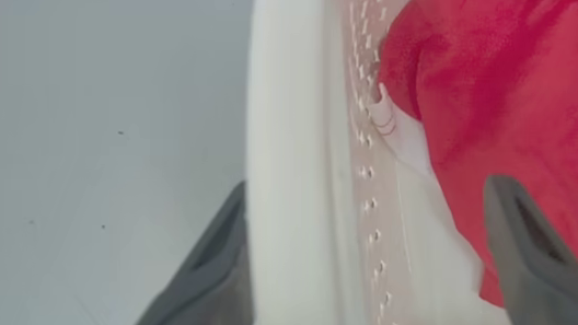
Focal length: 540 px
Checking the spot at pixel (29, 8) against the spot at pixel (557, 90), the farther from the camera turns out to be the spot at pixel (29, 8).
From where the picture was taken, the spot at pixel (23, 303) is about 9.5 inches away.
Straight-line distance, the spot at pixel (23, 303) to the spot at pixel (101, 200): 2.0 inches.
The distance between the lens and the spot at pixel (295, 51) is 2.9 inches.
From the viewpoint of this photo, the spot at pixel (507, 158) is 7.5 inches away.
